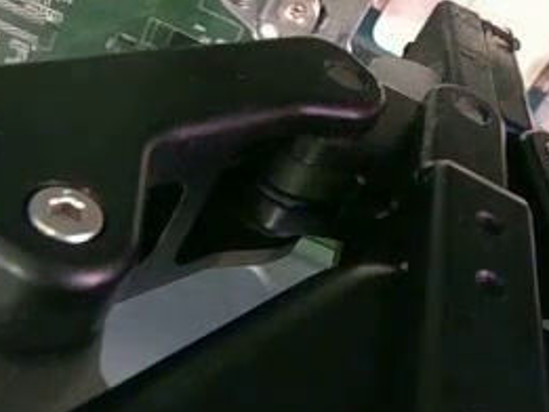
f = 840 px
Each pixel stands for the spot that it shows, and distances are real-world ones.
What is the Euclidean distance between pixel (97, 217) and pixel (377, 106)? ~4.9 centimeters.
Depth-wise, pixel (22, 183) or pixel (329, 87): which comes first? Pixel (22, 183).
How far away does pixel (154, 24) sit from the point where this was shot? ~19.5 centimeters.
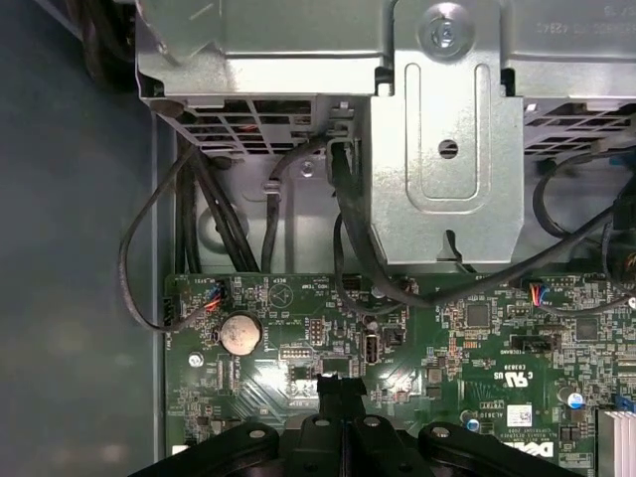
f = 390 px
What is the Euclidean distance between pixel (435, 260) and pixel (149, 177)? ~14.3 centimeters.
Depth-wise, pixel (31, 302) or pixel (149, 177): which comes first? Pixel (31, 302).
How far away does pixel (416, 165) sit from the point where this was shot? ~12.3 centimeters.
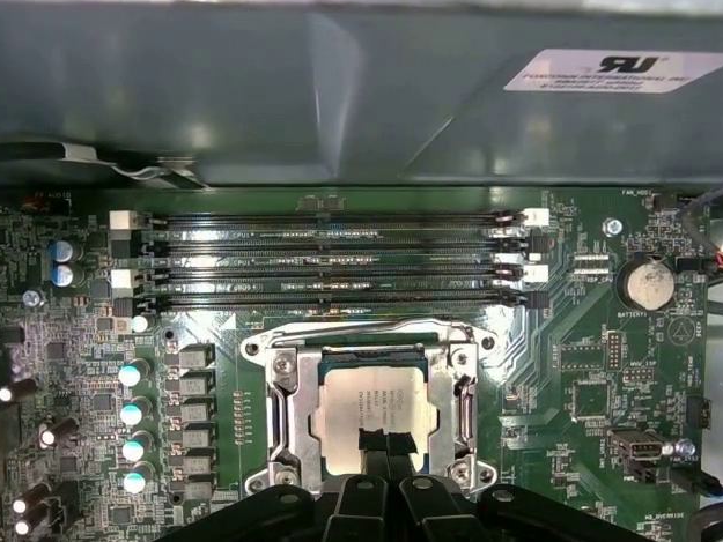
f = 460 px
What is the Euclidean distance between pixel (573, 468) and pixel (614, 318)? ~6.7 centimeters.
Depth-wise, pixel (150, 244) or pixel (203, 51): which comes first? Pixel (203, 51).
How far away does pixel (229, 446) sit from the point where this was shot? ~18.3 centimeters.
